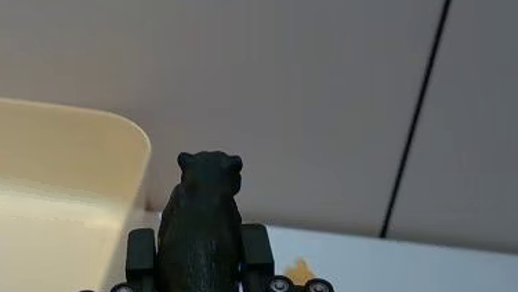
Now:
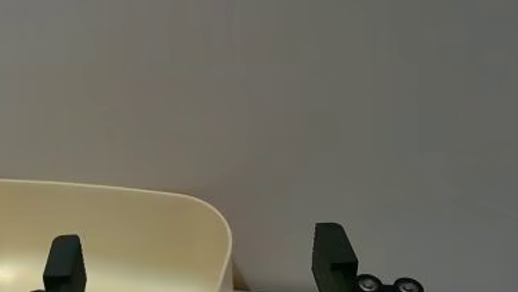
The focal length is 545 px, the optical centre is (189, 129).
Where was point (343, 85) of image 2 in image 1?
[258, 11]
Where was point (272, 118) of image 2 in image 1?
[194, 39]
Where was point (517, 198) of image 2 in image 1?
[385, 122]
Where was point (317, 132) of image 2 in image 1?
[231, 54]
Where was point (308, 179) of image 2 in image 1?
[219, 99]
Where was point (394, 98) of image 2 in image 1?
[298, 27]
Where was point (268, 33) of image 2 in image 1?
out of view
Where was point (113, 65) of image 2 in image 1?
out of view
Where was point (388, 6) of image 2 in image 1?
out of view
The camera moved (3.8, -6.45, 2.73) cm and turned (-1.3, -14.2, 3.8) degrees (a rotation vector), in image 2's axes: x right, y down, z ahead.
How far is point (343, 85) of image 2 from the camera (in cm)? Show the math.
In image 1: (258, 11)
Lens distortion: small
Without the rotation = (258, 11) rotated by (1.3, 14.2, -3.8) degrees = (394, -19)
Disparity in y = -19 - 85 = -104 px
Pixels from centre = -19 - 129 = -148 px
Depth = (focal length * move down - pixels from centre * move ahead) / disparity = (545 * (-6.45) - (-148) * 2.73) / (-104) = (-3515.25 - (-404.04)) / (-104) = -3111.21 / (-104) = 29.9 cm
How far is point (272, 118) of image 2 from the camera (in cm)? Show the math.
In image 1: (194, 39)
Lens distortion: small
Without the rotation = (194, 39) rotated by (1.3, 14.2, -3.8) degrees = (326, 18)
Disparity in y = 18 - 118 = -100 px
Pixels from centre = 18 - 129 = -111 px
Depth = (focal length * move down - pixels from centre * move ahead) / disparity = (545 * (-6.45) - (-111) * 2.73) / (-100) = (-3515.25 - (-303.03)) / (-100) = -3212.22 / (-100) = 32.1 cm
